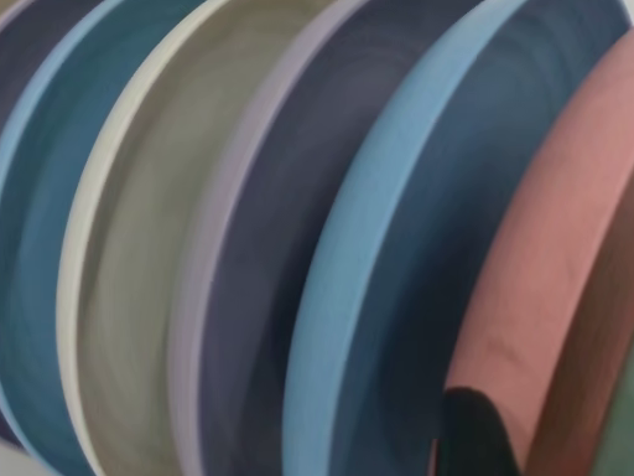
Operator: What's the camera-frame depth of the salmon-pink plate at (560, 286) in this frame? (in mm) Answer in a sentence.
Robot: The salmon-pink plate at (560, 286) sits 129 millimetres from the camera.
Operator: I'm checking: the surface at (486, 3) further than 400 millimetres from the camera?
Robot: No
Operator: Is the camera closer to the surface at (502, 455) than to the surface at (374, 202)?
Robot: Yes
